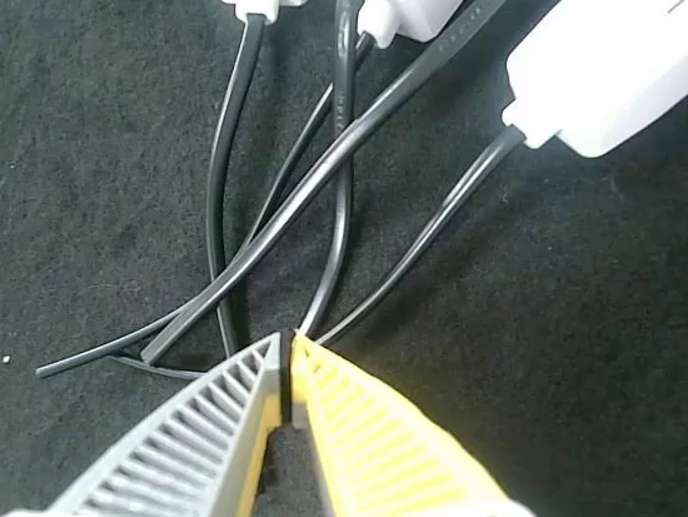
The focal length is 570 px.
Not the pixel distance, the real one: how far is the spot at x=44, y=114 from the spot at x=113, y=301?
Roughly 0.07 m.
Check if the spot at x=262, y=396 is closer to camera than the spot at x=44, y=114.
Yes.
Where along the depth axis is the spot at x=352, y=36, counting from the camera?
Roughly 0.14 m.
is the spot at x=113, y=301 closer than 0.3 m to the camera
Yes.
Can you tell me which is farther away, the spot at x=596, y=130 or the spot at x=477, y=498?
The spot at x=596, y=130.
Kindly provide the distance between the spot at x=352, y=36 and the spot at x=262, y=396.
Roughly 0.09 m.
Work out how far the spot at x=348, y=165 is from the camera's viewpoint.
Roughly 0.14 m.
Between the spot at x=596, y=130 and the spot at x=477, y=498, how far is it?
Roughly 0.08 m.
